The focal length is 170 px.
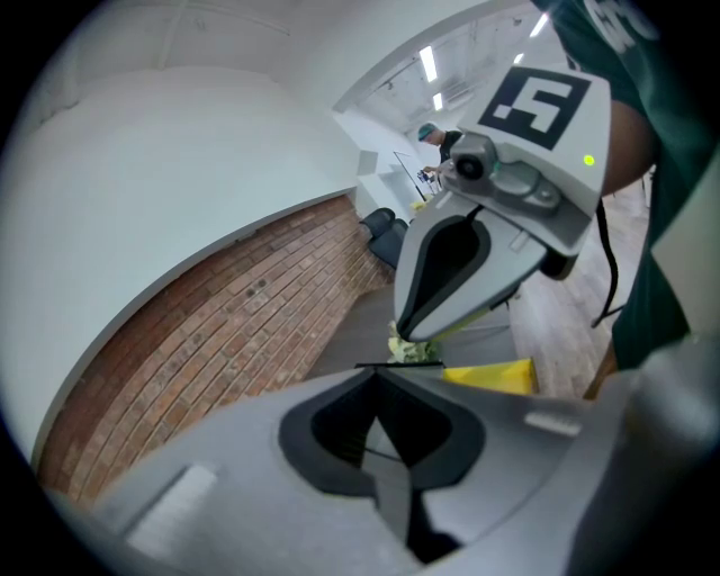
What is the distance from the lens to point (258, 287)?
713 millimetres

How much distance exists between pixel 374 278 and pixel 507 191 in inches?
50.03

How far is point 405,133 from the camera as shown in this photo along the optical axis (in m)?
4.127

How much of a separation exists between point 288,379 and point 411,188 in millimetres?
2834

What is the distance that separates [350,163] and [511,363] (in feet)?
5.111

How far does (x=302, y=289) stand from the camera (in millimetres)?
876

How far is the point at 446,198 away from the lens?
0.115m

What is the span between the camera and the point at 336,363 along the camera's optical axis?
0.680m

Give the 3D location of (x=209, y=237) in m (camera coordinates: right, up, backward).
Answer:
(-0.587, 0.177, -0.496)

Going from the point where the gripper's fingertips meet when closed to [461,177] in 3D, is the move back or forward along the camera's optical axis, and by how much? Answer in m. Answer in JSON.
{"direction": "back", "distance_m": 0.020}

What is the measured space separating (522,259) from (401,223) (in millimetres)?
1377

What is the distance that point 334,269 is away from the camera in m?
1.079

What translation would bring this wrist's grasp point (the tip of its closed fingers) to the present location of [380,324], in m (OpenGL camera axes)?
(0.058, -0.120, -0.616)

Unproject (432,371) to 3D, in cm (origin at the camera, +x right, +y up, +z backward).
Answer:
(14.4, -18.8, -33.0)

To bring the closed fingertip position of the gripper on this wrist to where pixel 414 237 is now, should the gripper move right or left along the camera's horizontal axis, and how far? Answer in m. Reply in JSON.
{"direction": "right", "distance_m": 0.030}

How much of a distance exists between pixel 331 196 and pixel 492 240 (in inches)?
49.77

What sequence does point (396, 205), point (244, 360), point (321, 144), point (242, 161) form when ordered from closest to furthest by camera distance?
point (244, 360) < point (242, 161) < point (321, 144) < point (396, 205)

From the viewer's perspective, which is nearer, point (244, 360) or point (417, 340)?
point (417, 340)

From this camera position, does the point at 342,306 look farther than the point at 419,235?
Yes

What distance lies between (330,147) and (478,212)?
62.04 inches

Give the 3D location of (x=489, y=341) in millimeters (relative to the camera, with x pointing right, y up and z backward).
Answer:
(307, -140, -355)

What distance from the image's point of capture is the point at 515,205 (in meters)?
0.070

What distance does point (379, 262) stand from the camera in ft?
4.800

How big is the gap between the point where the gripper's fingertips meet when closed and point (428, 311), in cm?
4.9

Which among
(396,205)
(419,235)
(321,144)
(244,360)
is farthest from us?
(396,205)

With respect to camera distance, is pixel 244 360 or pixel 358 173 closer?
pixel 244 360

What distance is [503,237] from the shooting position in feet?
0.249
